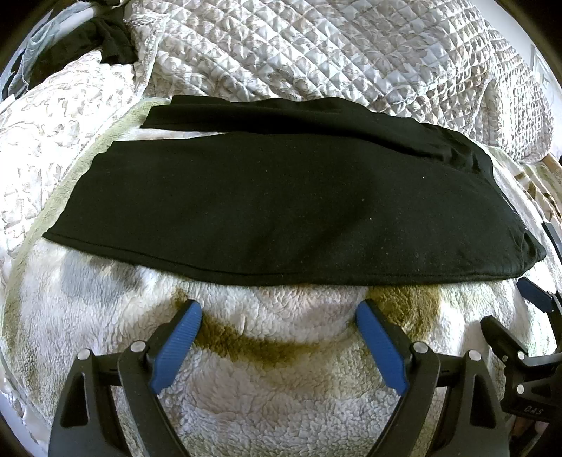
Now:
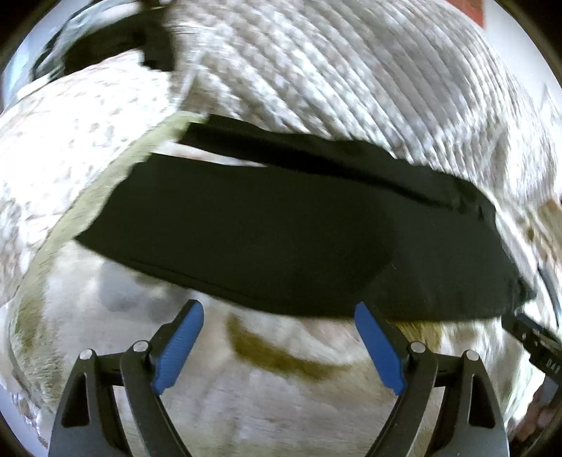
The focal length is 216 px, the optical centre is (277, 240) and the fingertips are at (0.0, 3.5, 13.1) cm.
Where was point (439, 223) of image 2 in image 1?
[430, 174]
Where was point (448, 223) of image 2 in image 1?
[440, 176]
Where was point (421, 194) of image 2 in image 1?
[408, 147]
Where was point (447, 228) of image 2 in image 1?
[439, 180]
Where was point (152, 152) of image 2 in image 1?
[114, 141]
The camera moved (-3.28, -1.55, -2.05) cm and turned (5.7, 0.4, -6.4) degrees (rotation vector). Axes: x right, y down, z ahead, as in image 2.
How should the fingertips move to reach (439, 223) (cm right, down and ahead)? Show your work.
Same point in image 1: (430, 174)
Lens distortion: too large to triangulate
Depth ~ 22.4 cm
Right of the camera ~ 21.1 cm
Down from the camera ~ -2.3 cm
From the fingertips = (right, down, depth) - fingertips = (21.1, -2.3, 22.4) - (0.0, 3.5, 13.1) = (21.1, -5.8, 9.3) cm
Would closing now pinch that exact spot? no
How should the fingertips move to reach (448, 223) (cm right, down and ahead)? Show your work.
Same point in image 1: (440, 176)
Lens distortion: too large to triangulate
Depth ~ 23.0 cm
Right of the camera ~ 23.7 cm
Down from the camera ~ -2.5 cm
From the fingertips = (right, down, depth) - fingertips = (23.7, -2.5, 23.0) - (0.0, 3.5, 13.1) = (23.7, -6.0, 9.9) cm
Would closing now pinch that exact spot? no
